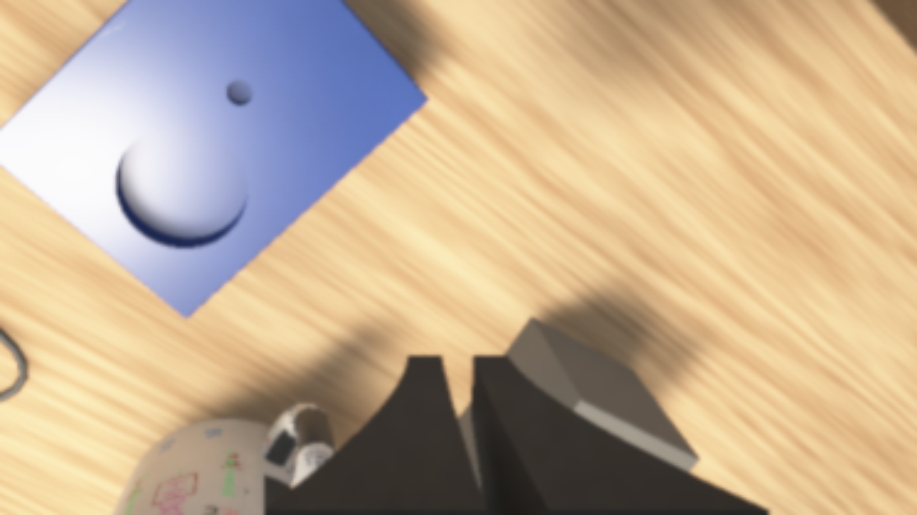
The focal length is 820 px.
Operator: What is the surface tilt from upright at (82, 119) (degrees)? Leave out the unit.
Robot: 90
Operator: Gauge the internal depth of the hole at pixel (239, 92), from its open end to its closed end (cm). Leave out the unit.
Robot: 0.4
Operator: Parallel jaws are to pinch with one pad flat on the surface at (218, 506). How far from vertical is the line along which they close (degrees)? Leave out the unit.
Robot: 88
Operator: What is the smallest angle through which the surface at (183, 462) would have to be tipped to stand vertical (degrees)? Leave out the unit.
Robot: 6
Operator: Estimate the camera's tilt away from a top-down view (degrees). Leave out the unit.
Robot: 26
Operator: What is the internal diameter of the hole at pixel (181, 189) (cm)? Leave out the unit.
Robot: 3.3
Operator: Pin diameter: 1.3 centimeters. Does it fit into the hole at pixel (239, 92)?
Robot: No.
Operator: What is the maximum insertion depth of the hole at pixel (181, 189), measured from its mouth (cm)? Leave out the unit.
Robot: 0.8
